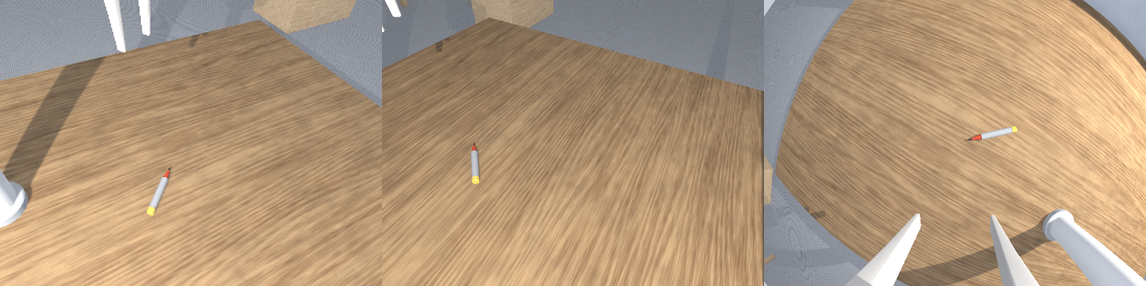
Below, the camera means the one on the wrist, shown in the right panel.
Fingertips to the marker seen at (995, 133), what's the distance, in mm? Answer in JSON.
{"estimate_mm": 278}
